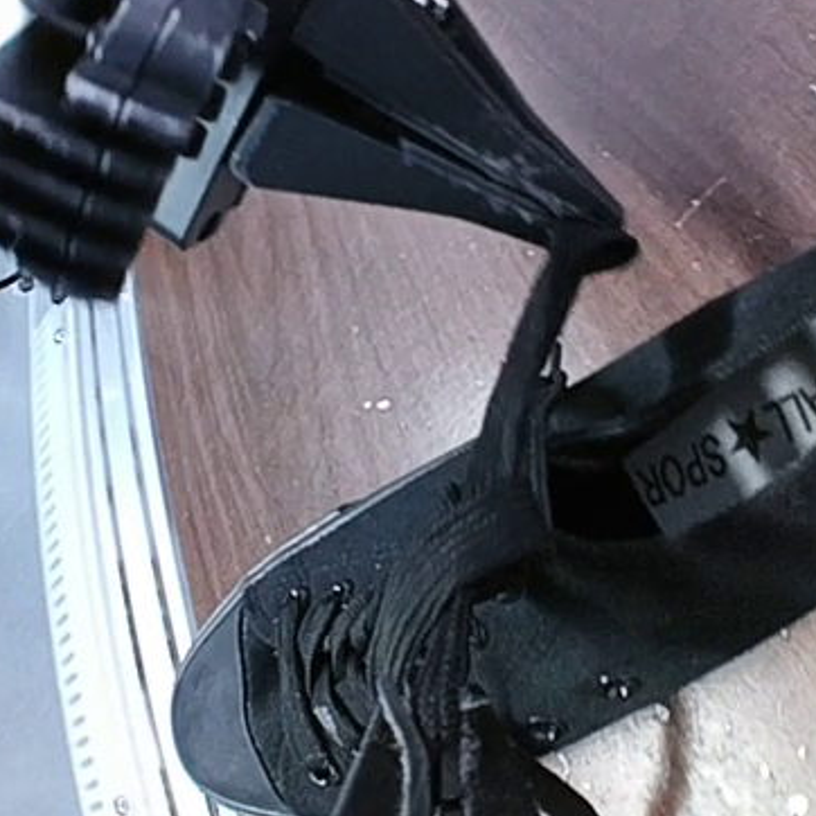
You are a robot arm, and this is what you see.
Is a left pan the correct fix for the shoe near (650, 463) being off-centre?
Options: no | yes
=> no
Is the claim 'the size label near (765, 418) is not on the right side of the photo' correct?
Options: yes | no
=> no
